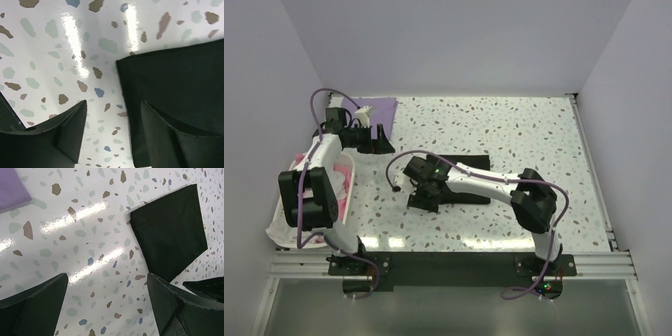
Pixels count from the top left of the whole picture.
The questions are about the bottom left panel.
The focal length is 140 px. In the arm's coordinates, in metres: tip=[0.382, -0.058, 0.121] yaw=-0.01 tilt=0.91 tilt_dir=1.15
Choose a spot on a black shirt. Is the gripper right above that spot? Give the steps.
Black shirt: at (171, 231)
Where the gripper would land: (80, 264)
Gap right in the picture: about 0.230 m
Gap up in the picture: about 0.074 m
Picture right, in the arm's axes = (cos(yaw), sin(yaw)) = (cos(-0.01), sin(-0.01)) = (1.000, -0.010)
Picture up, in the arm's axes = (-sin(yaw), cos(yaw)) = (0.010, 1.000)
Move = gap right * picture right + gap up * picture up = 0.230 * (1.000, -0.010) + 0.074 * (0.010, 1.000) = (0.231, 0.072) m
Goal = tip + move = (0.382, -0.058) + (0.231, 0.072) = (0.613, 0.014) m
Length of the move = sqrt(0.231^2 + 0.072^2) = 0.242 m
Lined up (within 0.02 m)? 0.242 >= 0.02, so no
